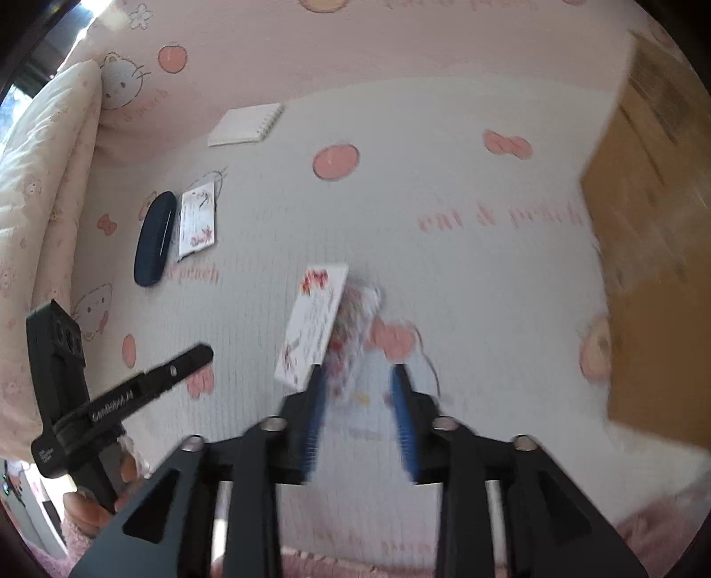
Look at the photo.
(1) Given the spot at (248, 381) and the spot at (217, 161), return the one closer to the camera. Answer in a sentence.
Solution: The nearer to the camera, of the spot at (248, 381) and the spot at (217, 161), is the spot at (248, 381).
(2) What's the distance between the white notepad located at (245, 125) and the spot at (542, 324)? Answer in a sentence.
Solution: Measured in 3D, the distance from the white notepad located at (245, 125) to the spot at (542, 324) is 0.46 m.
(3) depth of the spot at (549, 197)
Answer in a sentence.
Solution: Seen from the camera, the spot at (549, 197) lies at a depth of 0.21 m.
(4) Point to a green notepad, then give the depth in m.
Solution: I'd need a view that shows the green notepad, and this one doesn't.
